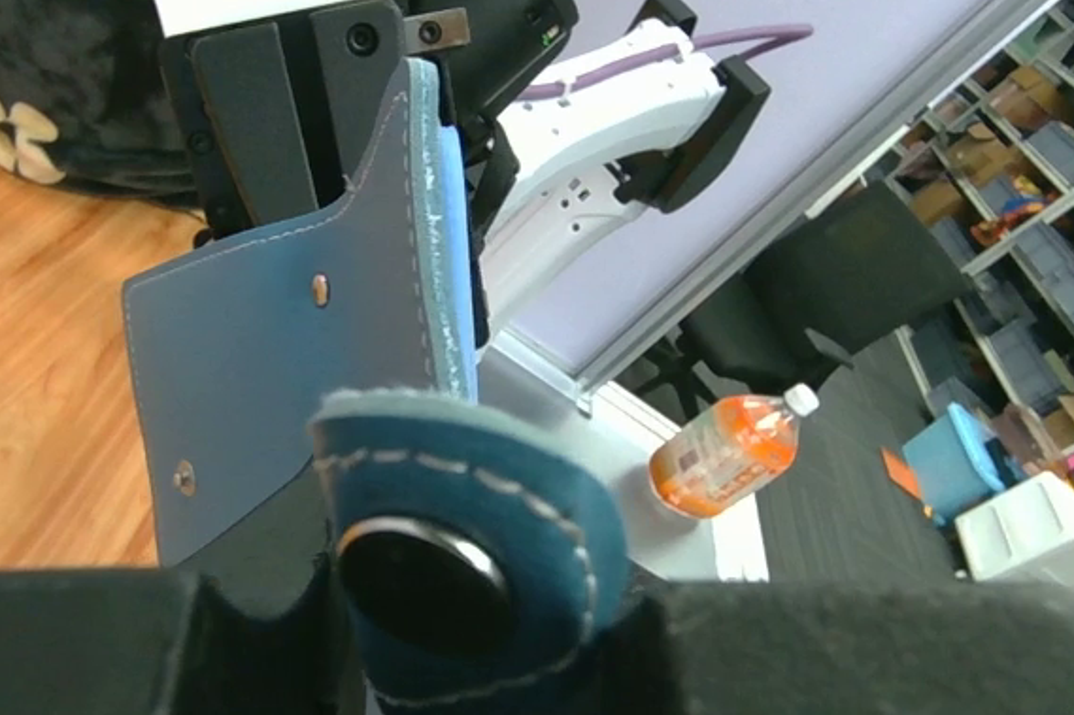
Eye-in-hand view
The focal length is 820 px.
Hooking the orange bottle at (727, 455) and towing it leftward across the picture would take it which way, away from the centre or toward the centre? Toward the centre
Assuming x increases rightward, does the orange bottle at (727, 455) have a smaller x-coordinate than the image's centre pixel? No
